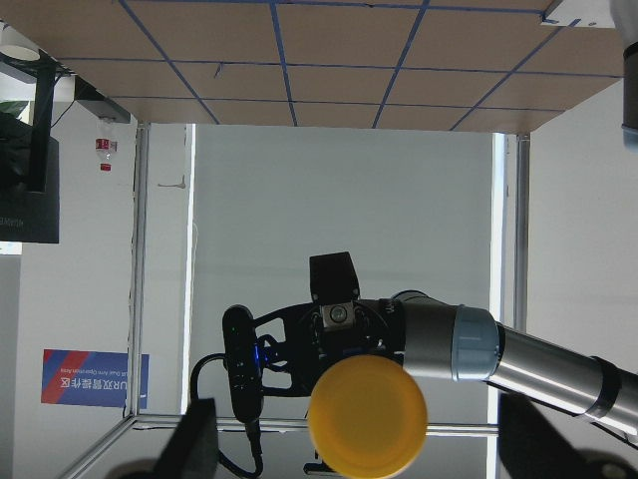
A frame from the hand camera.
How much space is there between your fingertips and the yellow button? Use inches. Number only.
0.5

